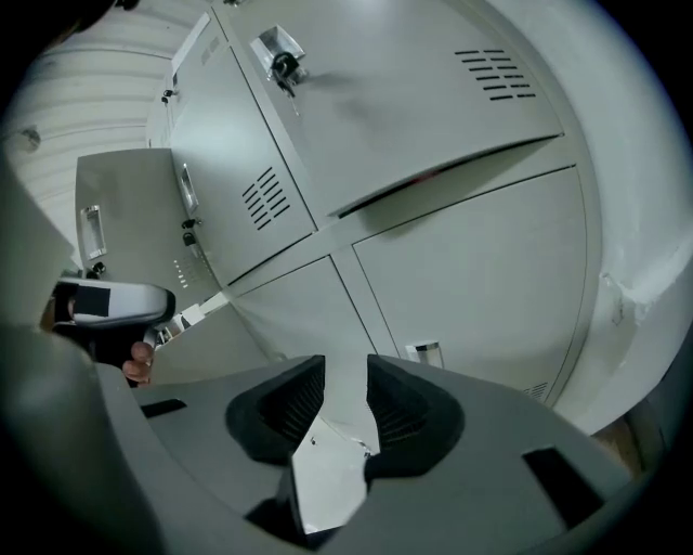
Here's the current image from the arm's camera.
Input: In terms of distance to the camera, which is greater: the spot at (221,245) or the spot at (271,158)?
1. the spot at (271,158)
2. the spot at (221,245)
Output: 2.
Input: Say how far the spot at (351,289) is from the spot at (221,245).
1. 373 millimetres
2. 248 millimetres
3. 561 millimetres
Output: 2.
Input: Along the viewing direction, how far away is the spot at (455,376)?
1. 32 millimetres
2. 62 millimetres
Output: 2.
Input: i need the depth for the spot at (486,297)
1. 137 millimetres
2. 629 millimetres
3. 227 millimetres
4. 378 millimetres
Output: 1.
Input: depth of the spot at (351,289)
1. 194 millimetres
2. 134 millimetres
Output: 1.
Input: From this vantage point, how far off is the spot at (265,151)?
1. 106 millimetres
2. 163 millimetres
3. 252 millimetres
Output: 2.
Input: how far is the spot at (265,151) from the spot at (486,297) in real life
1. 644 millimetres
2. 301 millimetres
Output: 2.
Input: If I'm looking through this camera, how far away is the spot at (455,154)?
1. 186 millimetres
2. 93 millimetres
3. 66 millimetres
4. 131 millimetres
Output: 2.
